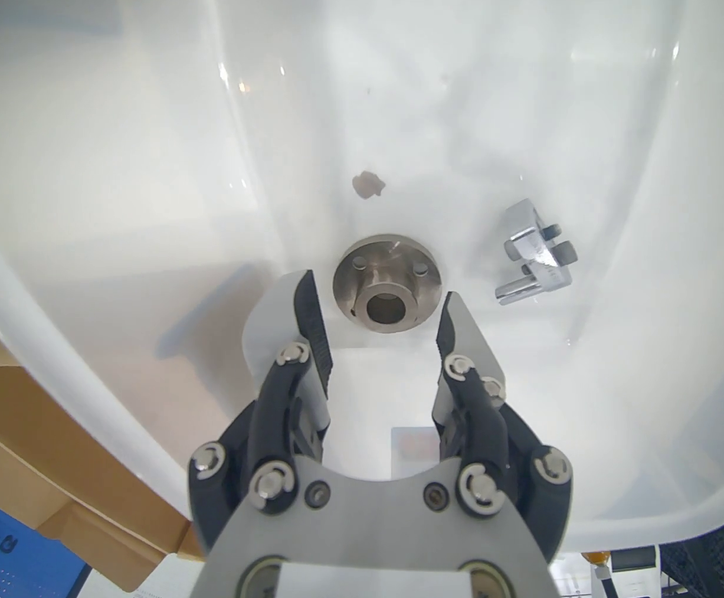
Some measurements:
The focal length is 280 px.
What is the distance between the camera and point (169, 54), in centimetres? About 9.8 centimetres from the camera.
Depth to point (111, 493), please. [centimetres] It's 24.6 centimetres away.
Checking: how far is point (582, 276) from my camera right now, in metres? 0.140 metres.
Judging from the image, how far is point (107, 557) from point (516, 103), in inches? Approximately 21.0 inches.
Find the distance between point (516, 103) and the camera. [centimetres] Its depth is about 10.3 centimetres.
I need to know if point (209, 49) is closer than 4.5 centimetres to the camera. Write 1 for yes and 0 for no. 0
